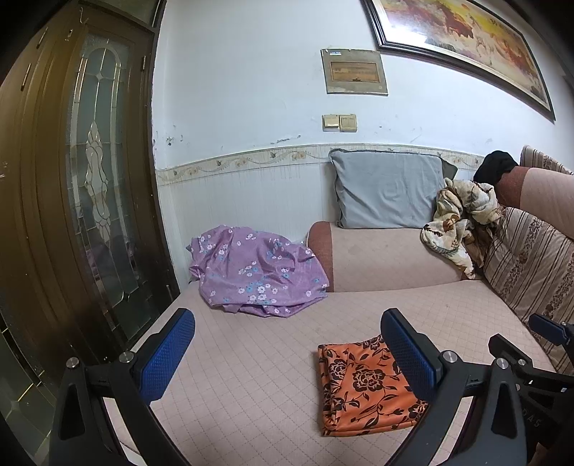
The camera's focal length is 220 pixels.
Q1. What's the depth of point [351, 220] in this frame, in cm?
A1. 93.9 centimetres

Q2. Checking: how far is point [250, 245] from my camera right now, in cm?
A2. 93.8 centimetres

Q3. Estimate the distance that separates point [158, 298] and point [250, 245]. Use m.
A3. 0.676 metres

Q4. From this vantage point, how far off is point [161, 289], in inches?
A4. 44.5 inches

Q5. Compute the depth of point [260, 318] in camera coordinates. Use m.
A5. 0.703 metres

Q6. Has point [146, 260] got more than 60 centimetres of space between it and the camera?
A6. Yes

